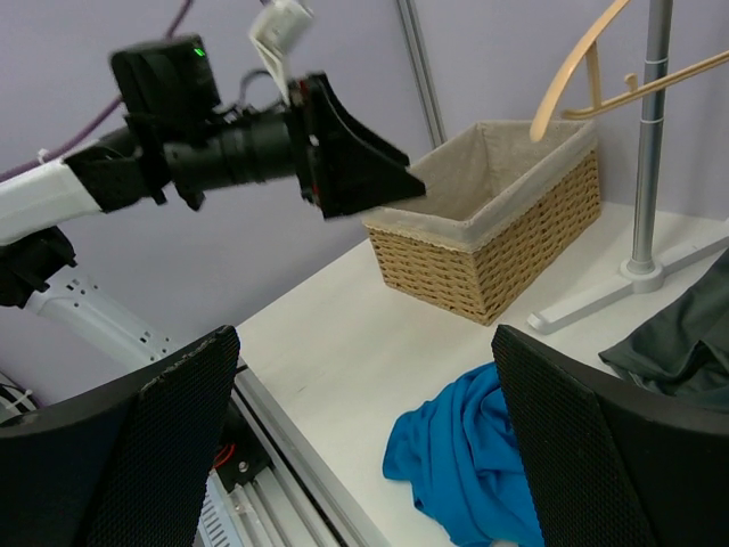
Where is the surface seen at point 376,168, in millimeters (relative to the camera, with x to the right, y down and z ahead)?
(6, -83, 335)

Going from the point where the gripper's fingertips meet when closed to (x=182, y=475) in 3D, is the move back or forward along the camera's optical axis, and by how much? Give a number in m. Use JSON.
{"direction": "back", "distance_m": 0.044}

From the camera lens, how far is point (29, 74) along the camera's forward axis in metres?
0.652

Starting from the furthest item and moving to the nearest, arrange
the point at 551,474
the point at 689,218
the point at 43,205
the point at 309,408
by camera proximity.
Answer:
the point at 689,218 → the point at 309,408 → the point at 43,205 → the point at 551,474

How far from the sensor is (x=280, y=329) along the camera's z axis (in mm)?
861

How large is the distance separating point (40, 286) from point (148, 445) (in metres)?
0.518

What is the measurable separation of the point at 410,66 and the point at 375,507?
2.950 feet

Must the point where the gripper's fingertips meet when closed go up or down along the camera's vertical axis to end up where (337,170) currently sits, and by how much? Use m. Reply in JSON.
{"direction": "up", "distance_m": 0.099}

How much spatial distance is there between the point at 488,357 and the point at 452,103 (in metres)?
0.633

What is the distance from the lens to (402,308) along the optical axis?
79.0cm

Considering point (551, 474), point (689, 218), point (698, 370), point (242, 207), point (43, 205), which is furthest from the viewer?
point (242, 207)

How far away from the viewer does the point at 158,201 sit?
37.9 cm

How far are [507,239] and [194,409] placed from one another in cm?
60.9

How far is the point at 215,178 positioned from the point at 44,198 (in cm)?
17.2

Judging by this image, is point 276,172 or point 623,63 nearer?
point 276,172

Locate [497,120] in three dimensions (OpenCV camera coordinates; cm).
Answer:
(27.2, -33.6, 94.3)

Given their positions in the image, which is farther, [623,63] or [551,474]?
[623,63]

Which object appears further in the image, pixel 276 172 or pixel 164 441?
pixel 276 172

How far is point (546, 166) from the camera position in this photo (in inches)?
26.21

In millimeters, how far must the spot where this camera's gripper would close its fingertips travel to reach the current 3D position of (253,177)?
249

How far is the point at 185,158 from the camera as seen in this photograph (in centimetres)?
35.0

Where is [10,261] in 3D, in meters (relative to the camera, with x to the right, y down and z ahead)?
(-0.387, -0.018, 0.477)

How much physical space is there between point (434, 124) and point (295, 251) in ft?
1.494

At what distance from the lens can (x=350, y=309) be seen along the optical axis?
2.753 ft

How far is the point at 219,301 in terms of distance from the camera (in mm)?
928

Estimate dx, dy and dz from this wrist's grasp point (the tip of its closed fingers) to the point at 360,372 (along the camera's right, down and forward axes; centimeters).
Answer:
(-1.1, 12.7, 54.7)

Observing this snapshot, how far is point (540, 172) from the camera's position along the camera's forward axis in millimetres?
661
